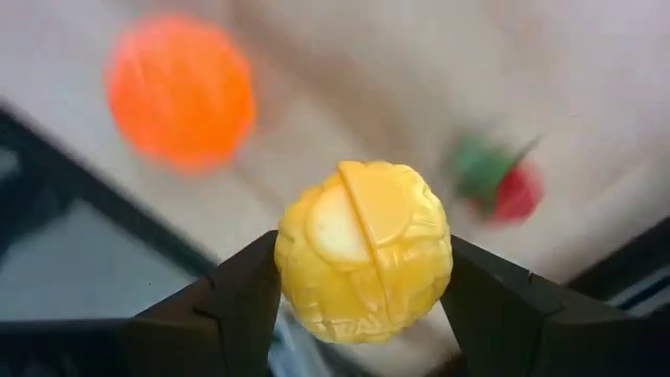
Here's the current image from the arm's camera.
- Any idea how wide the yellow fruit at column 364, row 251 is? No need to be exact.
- about 5 cm
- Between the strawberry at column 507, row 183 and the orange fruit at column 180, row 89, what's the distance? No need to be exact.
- about 13 cm
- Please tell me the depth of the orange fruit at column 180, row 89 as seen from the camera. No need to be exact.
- about 12 cm
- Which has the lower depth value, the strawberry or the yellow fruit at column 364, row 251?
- the yellow fruit
